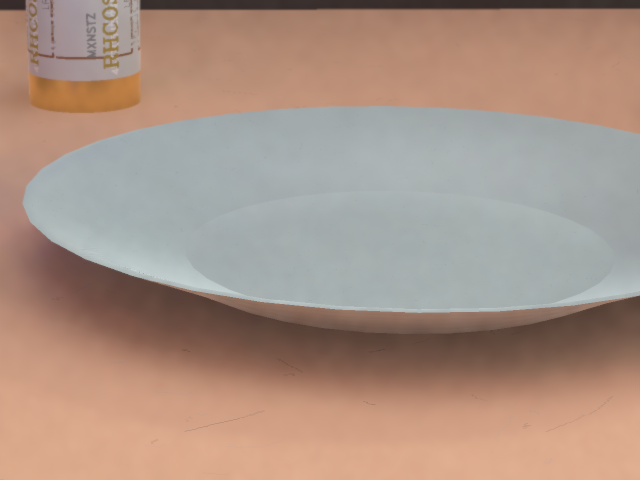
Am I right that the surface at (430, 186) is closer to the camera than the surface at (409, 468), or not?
No.

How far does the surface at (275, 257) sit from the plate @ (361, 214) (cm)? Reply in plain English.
6.2 cm

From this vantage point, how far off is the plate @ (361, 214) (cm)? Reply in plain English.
Estimated at 70.0 cm.

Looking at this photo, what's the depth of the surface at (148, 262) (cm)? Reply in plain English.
62.3 cm, roughly.

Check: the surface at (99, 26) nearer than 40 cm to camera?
No.

